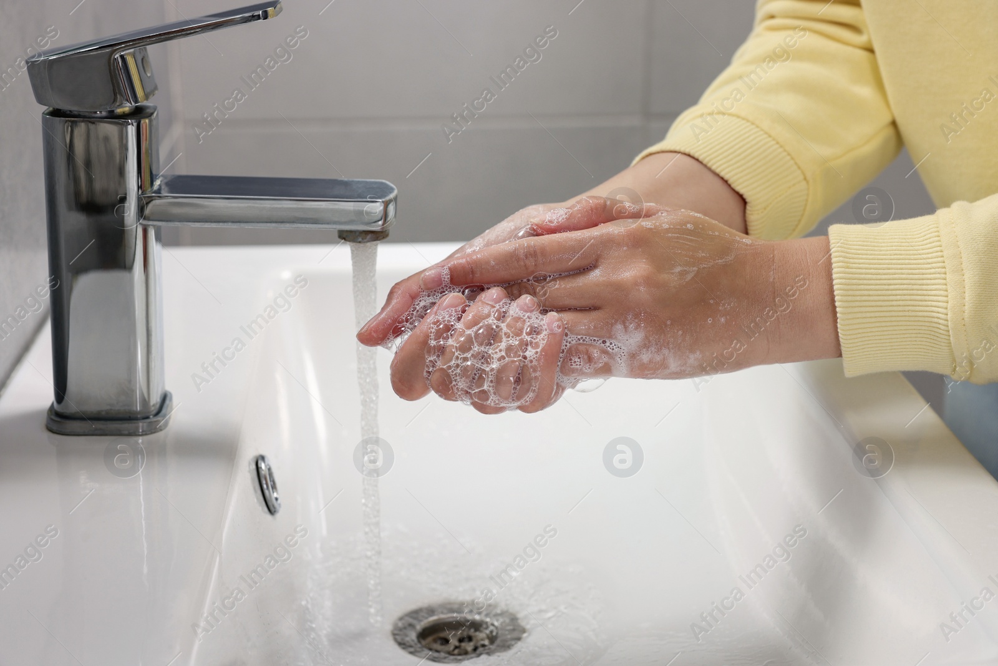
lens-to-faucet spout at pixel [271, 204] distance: 534 millimeters
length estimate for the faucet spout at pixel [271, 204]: 99 millimeters
